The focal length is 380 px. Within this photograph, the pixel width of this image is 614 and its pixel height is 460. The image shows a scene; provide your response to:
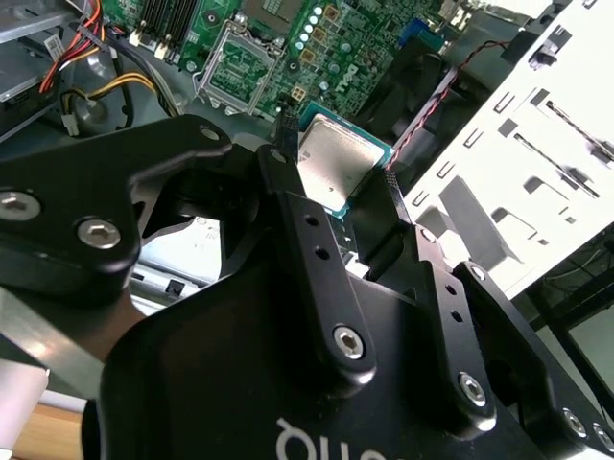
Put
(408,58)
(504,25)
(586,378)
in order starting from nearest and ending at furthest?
(504,25) → (408,58) → (586,378)

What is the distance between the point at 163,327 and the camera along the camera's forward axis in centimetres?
6.2

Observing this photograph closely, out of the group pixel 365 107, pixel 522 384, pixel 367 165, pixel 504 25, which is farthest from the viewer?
pixel 365 107

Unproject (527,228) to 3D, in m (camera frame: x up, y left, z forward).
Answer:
(0.000, -0.262, 0.444)

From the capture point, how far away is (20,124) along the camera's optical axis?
297 mm

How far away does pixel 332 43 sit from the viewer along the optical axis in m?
0.316

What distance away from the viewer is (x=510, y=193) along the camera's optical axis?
421mm

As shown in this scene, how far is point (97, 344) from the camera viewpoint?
63 mm

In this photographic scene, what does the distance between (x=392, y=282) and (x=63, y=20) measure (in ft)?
1.021

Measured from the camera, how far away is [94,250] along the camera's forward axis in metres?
0.063

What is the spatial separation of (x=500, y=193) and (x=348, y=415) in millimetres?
419

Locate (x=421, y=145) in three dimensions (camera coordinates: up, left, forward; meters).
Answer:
(0.048, -0.067, 0.219)

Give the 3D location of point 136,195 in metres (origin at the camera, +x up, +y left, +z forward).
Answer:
(0.007, 0.037, 0.084)

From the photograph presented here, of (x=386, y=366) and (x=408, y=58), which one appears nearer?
(x=386, y=366)

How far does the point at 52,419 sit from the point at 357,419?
1.135 meters

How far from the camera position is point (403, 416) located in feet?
0.229

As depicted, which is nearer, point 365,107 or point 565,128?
point 365,107

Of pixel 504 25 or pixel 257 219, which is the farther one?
pixel 504 25

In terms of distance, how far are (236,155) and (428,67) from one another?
0.584ft

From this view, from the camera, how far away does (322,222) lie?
93 mm

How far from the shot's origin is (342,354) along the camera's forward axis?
0.210 ft

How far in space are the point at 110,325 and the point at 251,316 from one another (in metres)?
0.025

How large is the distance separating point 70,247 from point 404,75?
0.845 feet
